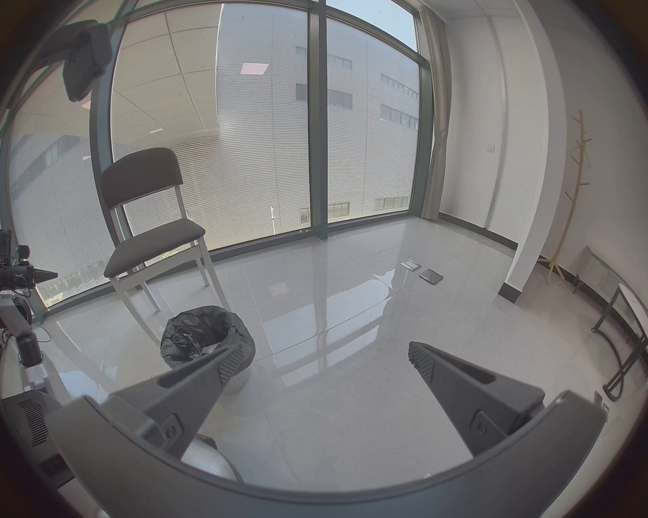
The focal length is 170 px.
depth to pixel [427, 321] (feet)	2.4
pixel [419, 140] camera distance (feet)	5.8
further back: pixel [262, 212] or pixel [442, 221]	pixel [442, 221]
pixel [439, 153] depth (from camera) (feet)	5.4
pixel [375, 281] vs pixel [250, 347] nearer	pixel [250, 347]
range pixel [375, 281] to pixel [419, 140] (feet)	6.5
